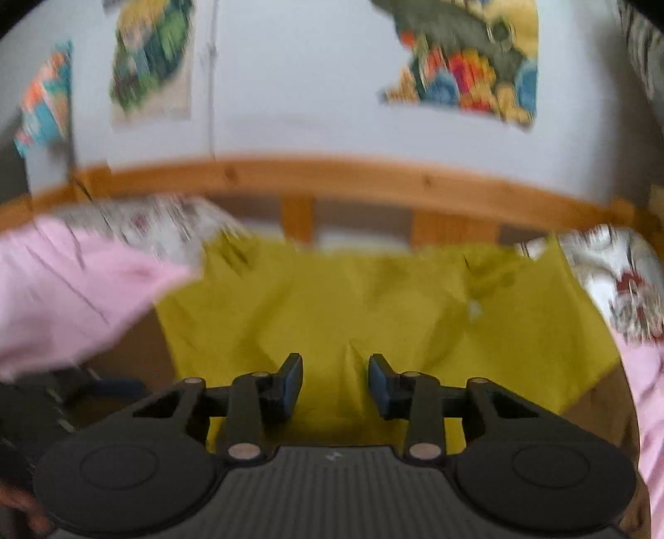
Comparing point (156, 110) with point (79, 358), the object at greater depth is point (156, 110).
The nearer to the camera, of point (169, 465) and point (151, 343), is point (169, 465).
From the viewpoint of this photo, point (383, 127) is 15.6 in away.
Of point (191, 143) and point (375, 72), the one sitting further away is point (191, 143).
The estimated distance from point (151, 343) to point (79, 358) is 4.3 in.
